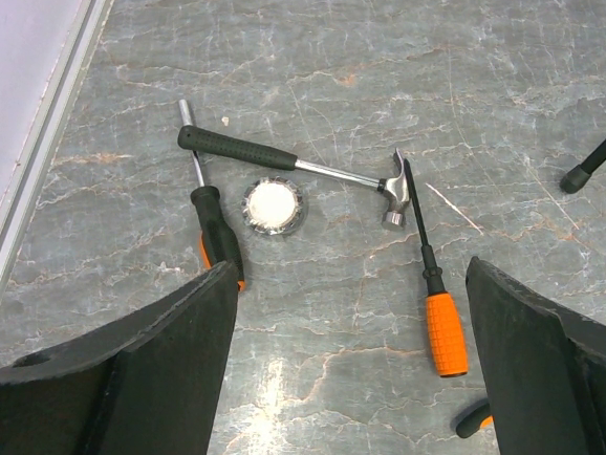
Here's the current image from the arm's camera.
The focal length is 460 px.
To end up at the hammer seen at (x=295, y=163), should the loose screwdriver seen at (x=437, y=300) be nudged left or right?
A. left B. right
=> A
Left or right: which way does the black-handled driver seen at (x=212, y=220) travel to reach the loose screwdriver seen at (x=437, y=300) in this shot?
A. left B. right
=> B
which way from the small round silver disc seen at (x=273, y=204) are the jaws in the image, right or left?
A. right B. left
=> A
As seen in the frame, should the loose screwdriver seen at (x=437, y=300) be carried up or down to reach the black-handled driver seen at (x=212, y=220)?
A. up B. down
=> A
